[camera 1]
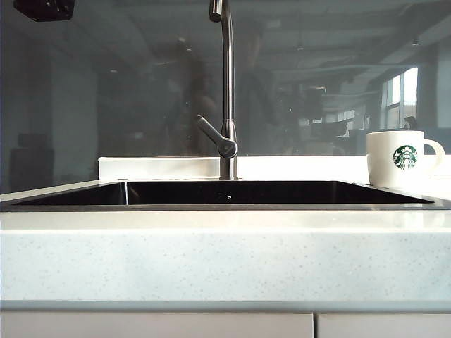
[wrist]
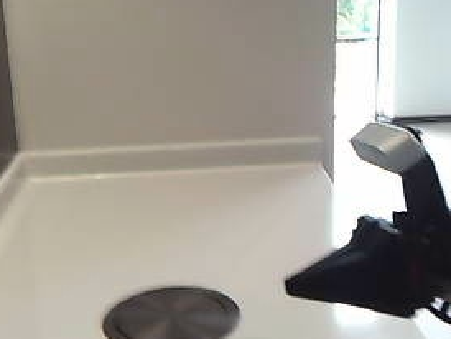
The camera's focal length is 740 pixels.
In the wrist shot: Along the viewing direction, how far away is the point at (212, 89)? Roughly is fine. 1.4m
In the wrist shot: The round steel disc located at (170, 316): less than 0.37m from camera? nope
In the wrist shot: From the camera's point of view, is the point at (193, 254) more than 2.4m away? nope
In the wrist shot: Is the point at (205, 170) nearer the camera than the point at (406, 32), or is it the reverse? the point at (205, 170)
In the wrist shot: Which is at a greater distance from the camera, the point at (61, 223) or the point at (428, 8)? the point at (428, 8)
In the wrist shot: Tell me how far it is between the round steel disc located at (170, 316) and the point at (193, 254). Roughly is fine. 0.2m
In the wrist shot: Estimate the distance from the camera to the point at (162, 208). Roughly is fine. 1.2m
